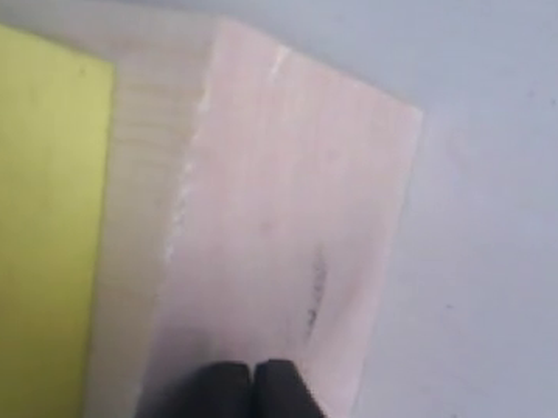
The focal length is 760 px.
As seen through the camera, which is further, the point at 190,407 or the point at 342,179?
the point at 342,179

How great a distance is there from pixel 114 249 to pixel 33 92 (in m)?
0.024

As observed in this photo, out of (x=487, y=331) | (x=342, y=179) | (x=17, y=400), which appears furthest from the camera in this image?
(x=487, y=331)

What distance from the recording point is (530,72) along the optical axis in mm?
159

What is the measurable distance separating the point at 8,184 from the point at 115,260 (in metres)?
0.019

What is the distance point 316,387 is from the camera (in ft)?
0.500

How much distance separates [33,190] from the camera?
9.5 cm

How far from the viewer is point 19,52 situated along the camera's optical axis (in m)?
0.090

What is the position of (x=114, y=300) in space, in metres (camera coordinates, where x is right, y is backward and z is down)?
(-0.023, -0.104, 0.013)

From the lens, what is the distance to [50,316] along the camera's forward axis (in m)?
0.101

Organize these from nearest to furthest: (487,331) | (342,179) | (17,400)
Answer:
(17,400) → (342,179) → (487,331)

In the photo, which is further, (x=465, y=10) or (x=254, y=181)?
(x=465, y=10)

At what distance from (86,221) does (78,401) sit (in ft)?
0.085

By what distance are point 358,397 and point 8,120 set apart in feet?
0.366

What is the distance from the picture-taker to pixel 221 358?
0.117 metres

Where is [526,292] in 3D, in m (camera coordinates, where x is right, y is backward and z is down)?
(0.049, -0.157, 0.017)

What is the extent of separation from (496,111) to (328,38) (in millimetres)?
44

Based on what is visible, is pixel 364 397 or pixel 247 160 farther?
pixel 364 397

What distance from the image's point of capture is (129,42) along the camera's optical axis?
102mm

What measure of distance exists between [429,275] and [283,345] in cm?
4.7

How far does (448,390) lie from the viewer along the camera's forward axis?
0.539 ft

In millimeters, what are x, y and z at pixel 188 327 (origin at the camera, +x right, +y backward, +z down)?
(-13, -108, 17)

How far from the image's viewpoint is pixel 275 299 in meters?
0.128
